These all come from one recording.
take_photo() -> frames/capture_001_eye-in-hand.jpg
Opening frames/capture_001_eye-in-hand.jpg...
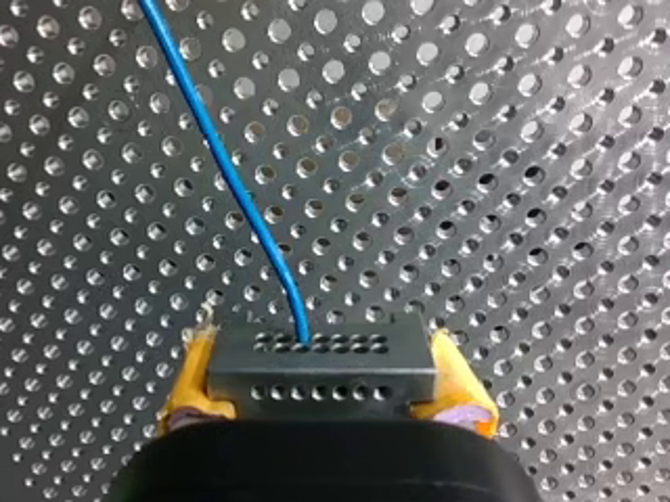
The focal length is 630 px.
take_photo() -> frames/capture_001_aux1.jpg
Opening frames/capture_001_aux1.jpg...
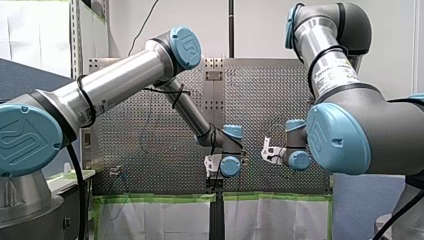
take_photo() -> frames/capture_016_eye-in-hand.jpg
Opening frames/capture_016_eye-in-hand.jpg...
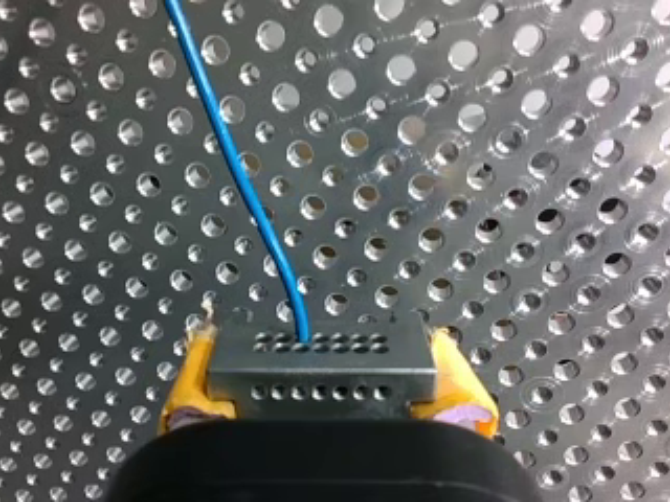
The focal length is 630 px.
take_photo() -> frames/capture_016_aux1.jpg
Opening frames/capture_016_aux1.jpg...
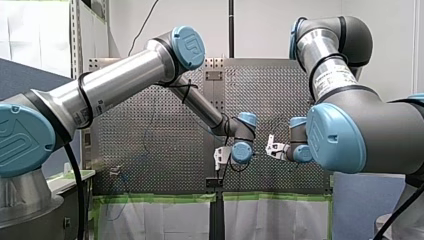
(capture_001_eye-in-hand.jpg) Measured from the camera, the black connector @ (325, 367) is 11.2 centimeters away.
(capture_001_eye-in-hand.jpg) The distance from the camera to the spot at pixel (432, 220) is 29.9 centimeters.
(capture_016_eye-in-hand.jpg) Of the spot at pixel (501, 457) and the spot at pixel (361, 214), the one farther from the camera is the spot at pixel (361, 214).
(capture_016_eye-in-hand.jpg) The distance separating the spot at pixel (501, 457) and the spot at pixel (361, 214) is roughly 15.3 centimeters.
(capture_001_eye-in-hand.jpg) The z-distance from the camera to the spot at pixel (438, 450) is 8.1 centimeters.
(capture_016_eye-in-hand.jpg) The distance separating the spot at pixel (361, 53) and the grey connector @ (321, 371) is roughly 13.1 centimeters.
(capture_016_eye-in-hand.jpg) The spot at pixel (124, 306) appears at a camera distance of 25.9 centimeters.
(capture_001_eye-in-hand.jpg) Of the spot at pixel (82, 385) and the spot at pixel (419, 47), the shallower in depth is the spot at pixel (419, 47).
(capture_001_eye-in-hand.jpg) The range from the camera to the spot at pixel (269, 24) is 26.9 centimeters.
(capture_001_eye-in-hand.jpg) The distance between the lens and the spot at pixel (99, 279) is 32.7 centimeters.
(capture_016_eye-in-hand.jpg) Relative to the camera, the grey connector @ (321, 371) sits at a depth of 11.2 centimeters.
